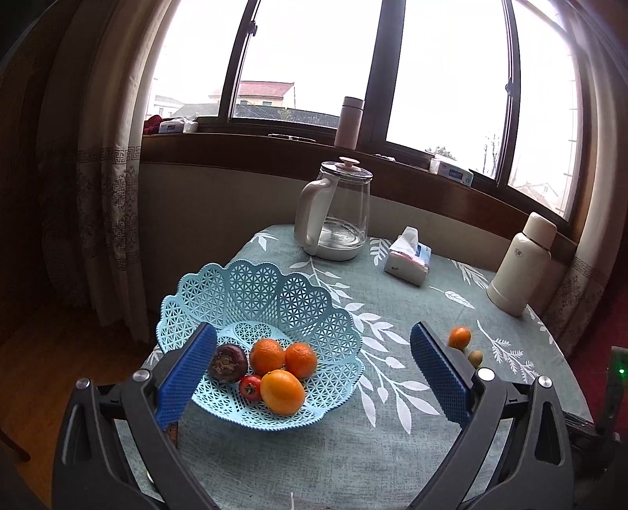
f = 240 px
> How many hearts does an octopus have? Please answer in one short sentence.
An octopus has three hearts.
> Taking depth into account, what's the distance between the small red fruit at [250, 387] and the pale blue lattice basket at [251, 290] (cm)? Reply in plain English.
Straight-line distance, the small red fruit at [250, 387] to the pale blue lattice basket at [251, 290]: 14.3 cm.
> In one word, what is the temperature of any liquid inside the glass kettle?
Unknown
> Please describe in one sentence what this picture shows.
The picture shows two robotic gripper arms over a cloth-covered table by a window, with a basket of fruit, a glass kettle, a tissue pack and a pale bottle on it.
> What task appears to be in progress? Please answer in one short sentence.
The robot appears to be sorting or collecting fruit on the table.
